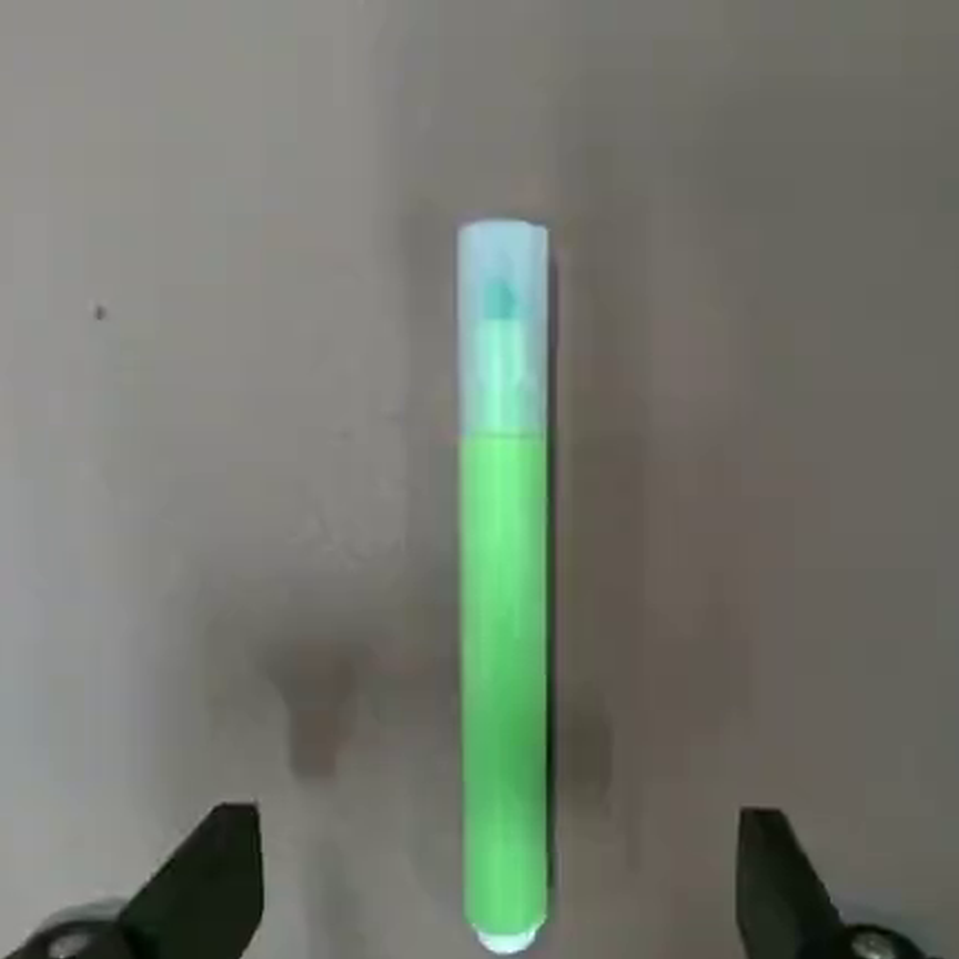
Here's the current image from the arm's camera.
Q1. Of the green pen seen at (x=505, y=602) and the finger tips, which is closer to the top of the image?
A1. the green pen seen at (x=505, y=602)

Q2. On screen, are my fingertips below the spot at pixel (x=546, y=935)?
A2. no

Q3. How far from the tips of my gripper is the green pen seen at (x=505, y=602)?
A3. approx. 4.0 cm

